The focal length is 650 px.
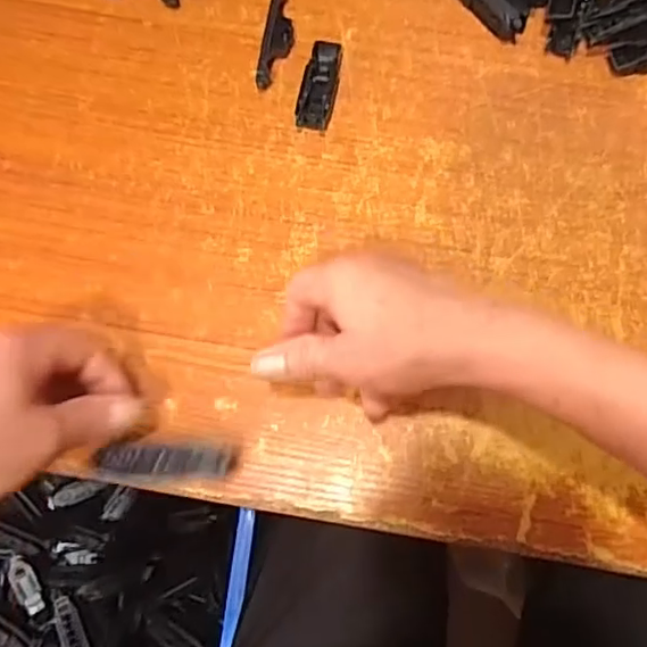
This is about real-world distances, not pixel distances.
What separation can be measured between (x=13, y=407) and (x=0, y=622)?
1.544ft

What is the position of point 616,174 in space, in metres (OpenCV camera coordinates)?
(0.199, -0.101, 0.418)

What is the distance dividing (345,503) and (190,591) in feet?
1.264

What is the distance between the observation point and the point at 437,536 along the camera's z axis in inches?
14.49

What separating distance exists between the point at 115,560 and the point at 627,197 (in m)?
0.597

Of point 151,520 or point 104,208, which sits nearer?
point 104,208

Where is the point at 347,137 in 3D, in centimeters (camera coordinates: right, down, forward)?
(1.7, -12.8, 43.8)

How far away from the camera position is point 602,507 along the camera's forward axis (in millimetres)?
363

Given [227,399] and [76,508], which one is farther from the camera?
[76,508]

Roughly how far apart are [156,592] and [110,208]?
1.425ft

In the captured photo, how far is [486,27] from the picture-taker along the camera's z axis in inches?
17.82

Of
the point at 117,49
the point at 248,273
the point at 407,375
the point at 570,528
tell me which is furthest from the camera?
the point at 117,49

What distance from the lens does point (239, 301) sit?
413 millimetres

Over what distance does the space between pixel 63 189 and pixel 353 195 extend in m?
0.191

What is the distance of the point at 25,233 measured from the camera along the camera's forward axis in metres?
0.433

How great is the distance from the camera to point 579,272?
1.316 ft

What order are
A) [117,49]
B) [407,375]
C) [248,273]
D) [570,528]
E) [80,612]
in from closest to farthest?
[407,375]
[570,528]
[248,273]
[117,49]
[80,612]

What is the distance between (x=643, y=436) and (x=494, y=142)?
24.6 cm

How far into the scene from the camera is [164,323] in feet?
1.359

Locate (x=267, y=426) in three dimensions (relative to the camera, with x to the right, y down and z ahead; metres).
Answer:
(-0.032, 0.061, 0.391)

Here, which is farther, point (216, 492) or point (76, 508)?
point (76, 508)

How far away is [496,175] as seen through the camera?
42.4cm

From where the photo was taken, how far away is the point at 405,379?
0.296 meters
